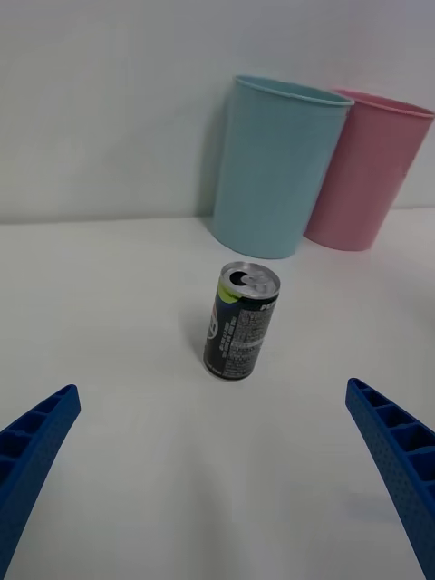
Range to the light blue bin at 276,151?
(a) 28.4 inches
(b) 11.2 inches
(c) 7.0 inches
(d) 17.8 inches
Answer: (d) 17.8 inches
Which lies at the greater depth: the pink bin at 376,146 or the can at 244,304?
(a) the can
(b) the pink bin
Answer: (b) the pink bin
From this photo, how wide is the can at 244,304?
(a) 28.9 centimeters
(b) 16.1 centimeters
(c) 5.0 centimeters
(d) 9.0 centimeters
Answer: (c) 5.0 centimeters
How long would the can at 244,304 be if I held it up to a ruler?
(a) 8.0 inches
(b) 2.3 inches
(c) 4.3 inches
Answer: (c) 4.3 inches
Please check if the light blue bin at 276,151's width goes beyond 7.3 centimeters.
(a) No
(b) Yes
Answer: (b) Yes
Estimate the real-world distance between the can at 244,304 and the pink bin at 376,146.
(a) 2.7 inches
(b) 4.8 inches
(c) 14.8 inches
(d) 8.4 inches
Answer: (c) 14.8 inches
